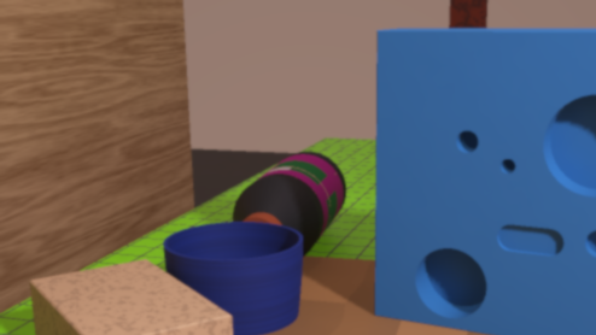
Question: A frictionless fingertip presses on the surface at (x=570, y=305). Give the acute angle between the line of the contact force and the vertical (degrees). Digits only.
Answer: 90

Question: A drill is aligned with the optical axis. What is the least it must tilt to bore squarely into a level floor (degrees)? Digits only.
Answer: 79

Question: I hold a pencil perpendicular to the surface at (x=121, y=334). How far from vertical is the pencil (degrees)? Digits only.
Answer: 2

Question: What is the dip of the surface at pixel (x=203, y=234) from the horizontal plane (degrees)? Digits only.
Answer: 89

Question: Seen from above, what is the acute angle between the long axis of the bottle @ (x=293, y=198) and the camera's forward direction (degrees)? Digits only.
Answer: 14

